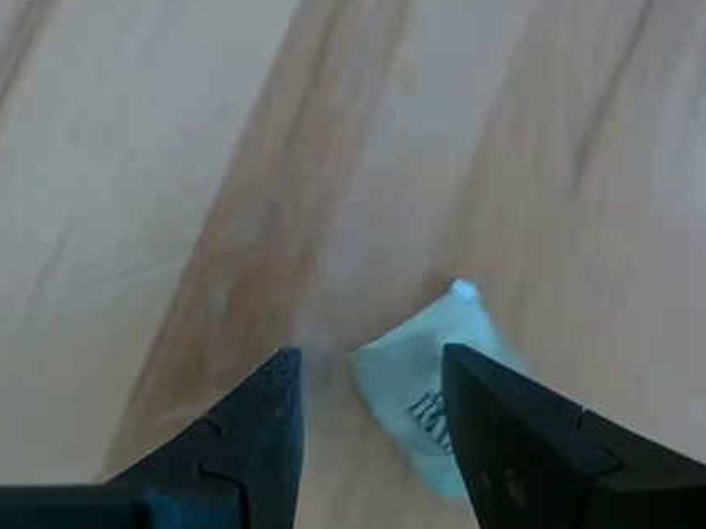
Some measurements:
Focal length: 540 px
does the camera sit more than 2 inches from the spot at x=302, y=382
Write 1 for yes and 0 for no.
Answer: 1
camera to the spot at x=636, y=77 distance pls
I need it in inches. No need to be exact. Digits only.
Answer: 5
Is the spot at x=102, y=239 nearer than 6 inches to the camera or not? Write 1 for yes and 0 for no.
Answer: 1
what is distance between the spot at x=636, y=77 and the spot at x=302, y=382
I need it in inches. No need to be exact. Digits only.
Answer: 4
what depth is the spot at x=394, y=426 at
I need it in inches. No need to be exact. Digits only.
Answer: 5
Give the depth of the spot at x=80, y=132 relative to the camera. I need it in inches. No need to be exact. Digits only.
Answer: 4
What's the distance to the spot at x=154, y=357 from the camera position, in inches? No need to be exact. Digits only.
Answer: 4
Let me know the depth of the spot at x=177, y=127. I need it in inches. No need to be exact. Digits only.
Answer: 4
